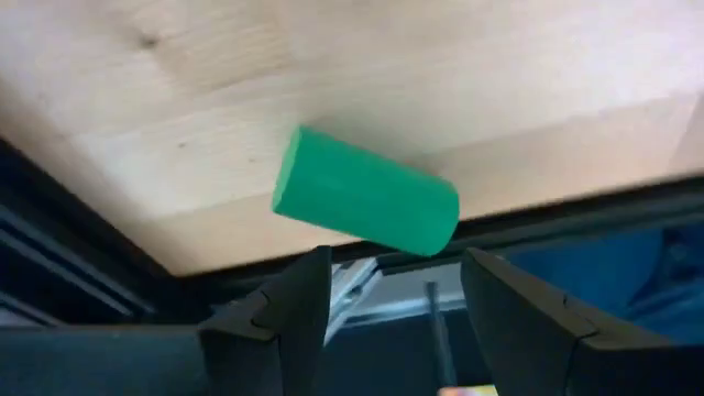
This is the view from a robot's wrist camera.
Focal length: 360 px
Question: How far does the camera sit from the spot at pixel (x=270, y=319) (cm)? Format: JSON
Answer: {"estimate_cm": 6.3}

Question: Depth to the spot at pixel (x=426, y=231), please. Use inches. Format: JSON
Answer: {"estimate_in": 4.9}

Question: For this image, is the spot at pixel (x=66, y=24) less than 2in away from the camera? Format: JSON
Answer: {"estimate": false}

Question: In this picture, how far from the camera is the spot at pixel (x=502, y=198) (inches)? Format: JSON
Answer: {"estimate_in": 6.3}

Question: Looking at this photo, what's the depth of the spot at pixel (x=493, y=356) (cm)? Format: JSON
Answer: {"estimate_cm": 8.5}

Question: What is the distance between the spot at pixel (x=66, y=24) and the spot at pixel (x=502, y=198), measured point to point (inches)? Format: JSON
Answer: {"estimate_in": 6.6}

